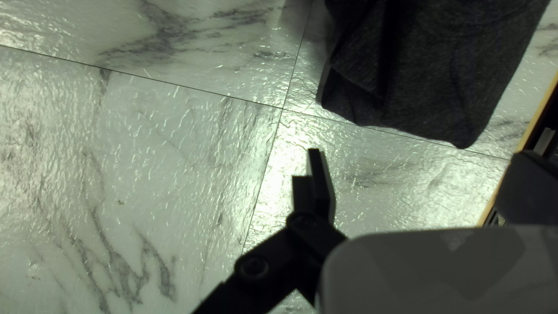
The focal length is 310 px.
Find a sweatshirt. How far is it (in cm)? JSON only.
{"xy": [418, 69], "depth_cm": 21.7}
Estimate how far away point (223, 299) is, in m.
0.09
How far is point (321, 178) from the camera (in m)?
0.12
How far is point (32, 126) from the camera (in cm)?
20.4
